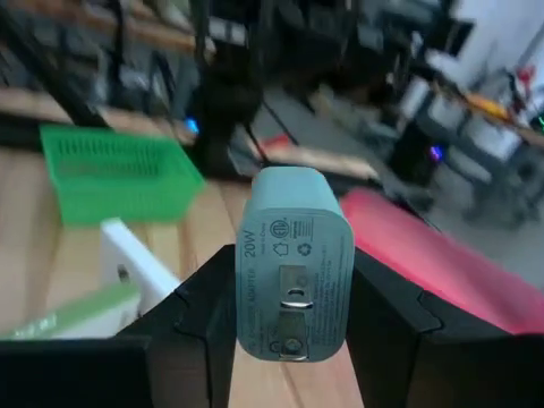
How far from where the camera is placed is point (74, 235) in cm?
34.9

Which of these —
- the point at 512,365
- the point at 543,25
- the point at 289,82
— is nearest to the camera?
the point at 512,365

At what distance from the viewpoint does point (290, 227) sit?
8.7cm

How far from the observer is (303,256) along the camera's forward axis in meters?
0.09

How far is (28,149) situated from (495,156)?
3526 mm

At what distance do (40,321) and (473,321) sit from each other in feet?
0.63

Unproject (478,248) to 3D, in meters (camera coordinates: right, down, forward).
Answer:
(1.541, 0.333, 2.792)

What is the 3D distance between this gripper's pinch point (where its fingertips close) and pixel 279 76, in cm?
18.9

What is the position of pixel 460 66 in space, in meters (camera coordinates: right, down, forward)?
(1.946, -1.424, 3.830)

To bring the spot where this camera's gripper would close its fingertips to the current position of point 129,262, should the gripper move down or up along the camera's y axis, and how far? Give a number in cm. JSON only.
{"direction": "down", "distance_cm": 2.1}

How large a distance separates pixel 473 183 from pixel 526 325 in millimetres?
3331

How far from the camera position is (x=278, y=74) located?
0.870ft

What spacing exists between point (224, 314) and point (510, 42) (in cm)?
463.8

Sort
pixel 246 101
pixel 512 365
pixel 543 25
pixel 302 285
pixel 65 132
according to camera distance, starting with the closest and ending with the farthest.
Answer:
pixel 512 365, pixel 302 285, pixel 65 132, pixel 246 101, pixel 543 25

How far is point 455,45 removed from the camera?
3.63 m

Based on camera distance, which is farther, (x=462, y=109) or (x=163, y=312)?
(x=462, y=109)

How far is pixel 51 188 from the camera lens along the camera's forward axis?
0.40 m

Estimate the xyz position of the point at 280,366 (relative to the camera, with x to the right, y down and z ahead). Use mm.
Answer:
(7, 136, 310)

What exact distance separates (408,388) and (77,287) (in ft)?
1.00

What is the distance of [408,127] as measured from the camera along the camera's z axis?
3.49m

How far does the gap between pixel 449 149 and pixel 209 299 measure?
147.36 inches

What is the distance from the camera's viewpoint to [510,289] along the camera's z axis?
0.46 metres

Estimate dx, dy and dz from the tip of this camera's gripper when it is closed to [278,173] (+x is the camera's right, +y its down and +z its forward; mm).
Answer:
(-5, -27, 7)

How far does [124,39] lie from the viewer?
1.31 meters

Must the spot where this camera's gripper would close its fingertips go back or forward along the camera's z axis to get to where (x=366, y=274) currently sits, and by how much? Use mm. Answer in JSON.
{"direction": "back", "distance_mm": 25}

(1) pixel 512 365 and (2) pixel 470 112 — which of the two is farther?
(2) pixel 470 112

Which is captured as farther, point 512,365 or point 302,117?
point 302,117
